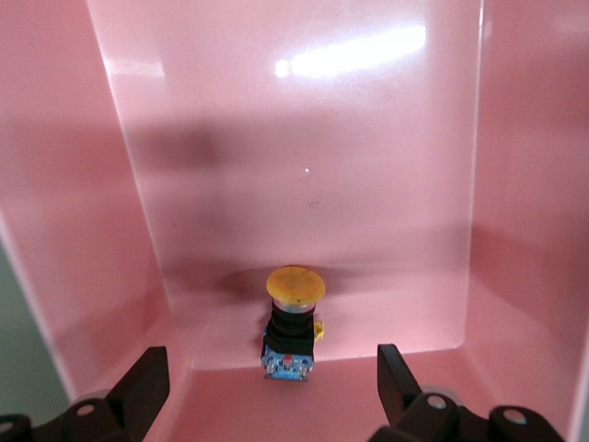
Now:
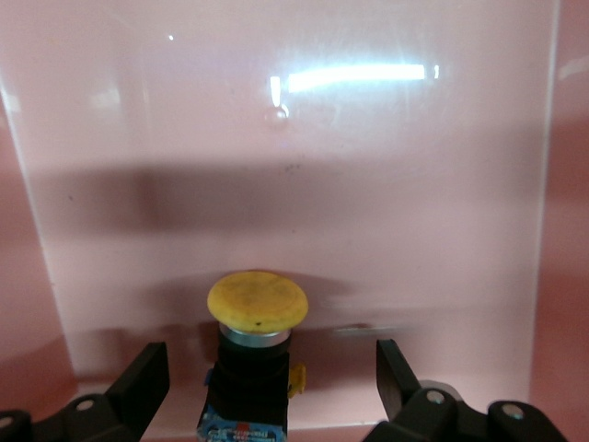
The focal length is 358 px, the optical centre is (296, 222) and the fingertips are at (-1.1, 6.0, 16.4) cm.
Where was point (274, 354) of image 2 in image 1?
[306, 316]
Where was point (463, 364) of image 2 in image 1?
[422, 313]
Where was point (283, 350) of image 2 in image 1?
[311, 314]
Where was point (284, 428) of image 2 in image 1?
[312, 358]
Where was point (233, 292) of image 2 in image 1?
[281, 282]
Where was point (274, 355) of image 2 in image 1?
[305, 318]
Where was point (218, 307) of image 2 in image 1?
[274, 291]
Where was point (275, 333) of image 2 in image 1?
[307, 305]
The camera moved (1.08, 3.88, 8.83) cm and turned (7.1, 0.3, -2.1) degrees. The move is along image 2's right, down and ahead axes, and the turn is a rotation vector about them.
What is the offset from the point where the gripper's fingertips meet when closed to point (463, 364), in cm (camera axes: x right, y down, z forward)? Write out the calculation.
Match in image 1: (422, 313)
Lens distortion: small
With the camera's turn undone = (422, 313) rotated by (-7.1, -0.3, 2.1) degrees = (421, 367)
Parallax in x = 421 − 463 = -42 px
Pixels from centre = 421 − 296 = 125 px
Depth = (focal length × move right − pixels from centre × move ahead) ÷ parallax = (358 × 1.08 − 125 × 8.83) ÷ (-42) = (386.64 − 1103.75) ÷ (-42) = -717.11 ÷ (-42) = 17.1 cm
Right of the camera = (x − centre x) × depth ÷ focal length = (463 − 296) × 17.1 ÷ 358 = 8.0 cm
Down from the camera = (y − centre y) × depth ÷ focal length = (364 − 222) × 17.1 ÷ 358 = 6.8 cm
From the fingertips = (right, down, depth) − fingertips = (8.0, 6.8, 17.1) − (-1.1, 6.0, 16.4) = (9.1, 0.8, 0.7) cm
Is that point where the fingertips would close? no
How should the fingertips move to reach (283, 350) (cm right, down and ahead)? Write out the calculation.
Match in image 1: (311, 314)
Lens distortion: small
With the camera's turn undone = (311, 314) rotated by (-7.1, -0.3, 2.1) degrees = (305, 364)
Parallax in x = 305 − 283 = 22 px
Pixels from centre = 305 − 296 = 9 px
Depth = (focal length × move right − pixels from centre × move ahead) ÷ parallax = (358 × 1.08 − 9 × 8.83) ÷ 22 = (386.64 − 79.47) ÷ 22 = 307.17 ÷ 22 = 14.0 cm
Right of the camera = (x − centre x) × depth ÷ focal length = (283 − 296) × 14.0 ÷ 358 = -0.5 cm
Down from the camera = (y − centre y) × depth ÷ focal length = (350 − 222) × 14.0 ÷ 358 = 5.0 cm
From the fingertips = (right, down, depth) − fingertips = (-0.5, 5.0, 14.0) − (-1.1, 6.0, 16.4) = (0.6, -1.0, -2.4) cm
Is that point where the fingertips would close? maybe
